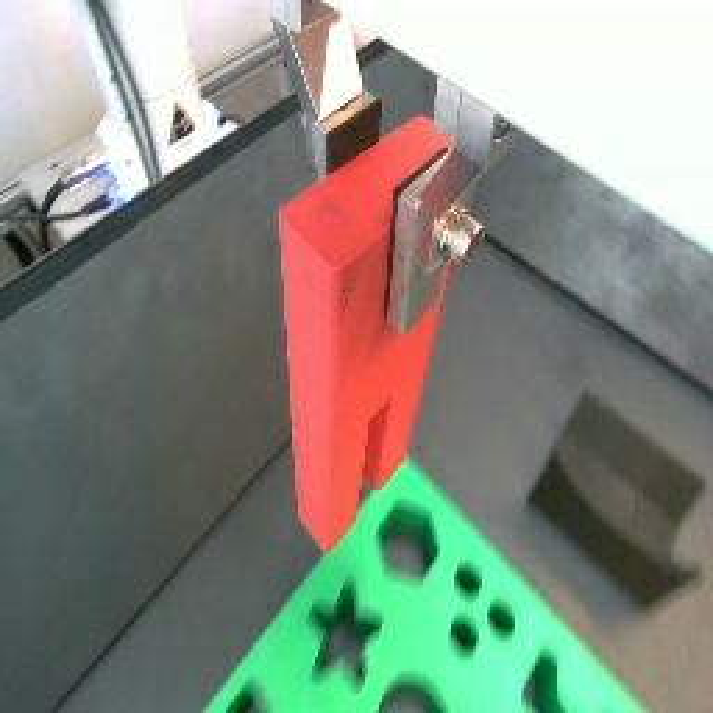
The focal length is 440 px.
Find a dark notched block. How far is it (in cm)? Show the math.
Location: (611, 488)
Opposite edges: (588, 550), (665, 455)
Apparent size = sqrt((665 - 588)^2 + (550 - 455)^2) = 122 px
Actual size: about 11.0 cm
Distance = focal length * actual size / apparent size = 440 * 11.0 / 122 = 39.7 cm
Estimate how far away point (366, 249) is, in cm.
12.0
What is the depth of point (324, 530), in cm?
22.2
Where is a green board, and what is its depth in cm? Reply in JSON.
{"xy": [413, 608], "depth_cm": 33.7}
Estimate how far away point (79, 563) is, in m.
0.352
